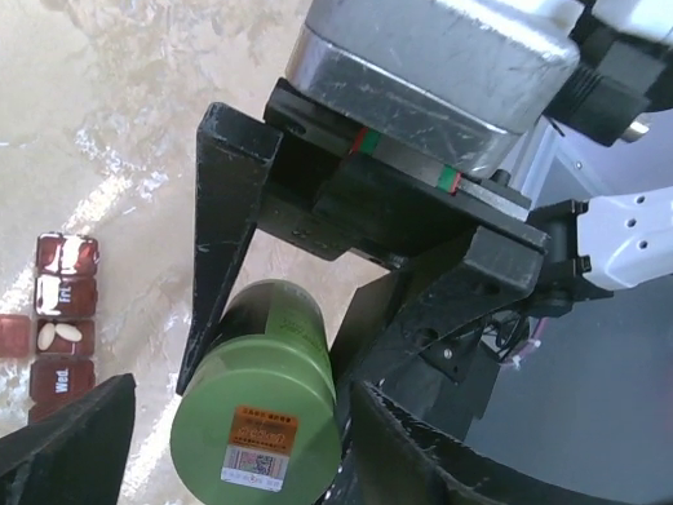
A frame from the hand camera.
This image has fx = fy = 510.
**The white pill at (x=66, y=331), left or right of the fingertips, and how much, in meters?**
left 0.127 m

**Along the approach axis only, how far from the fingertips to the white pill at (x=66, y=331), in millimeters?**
132 mm

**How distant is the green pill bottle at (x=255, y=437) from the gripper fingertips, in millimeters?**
15 mm

